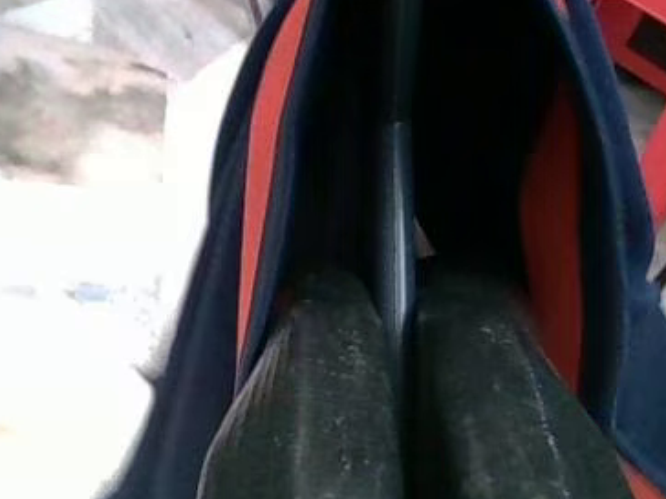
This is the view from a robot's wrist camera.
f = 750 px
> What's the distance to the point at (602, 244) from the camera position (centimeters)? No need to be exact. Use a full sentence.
From where the picture was taken, the point at (602, 244) is about 9 cm away.
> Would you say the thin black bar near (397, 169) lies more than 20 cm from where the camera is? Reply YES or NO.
NO
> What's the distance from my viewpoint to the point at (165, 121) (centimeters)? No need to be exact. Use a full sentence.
The z-distance from the camera to the point at (165, 121) is 120 cm.
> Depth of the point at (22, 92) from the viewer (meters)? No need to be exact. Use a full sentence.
The z-distance from the camera to the point at (22, 92) is 1.21 m.
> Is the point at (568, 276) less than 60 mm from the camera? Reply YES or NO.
NO
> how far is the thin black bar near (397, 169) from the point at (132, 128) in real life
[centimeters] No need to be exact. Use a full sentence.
The Euclidean distance from the point at (132, 128) to the thin black bar near (397, 169) measures 116 cm.
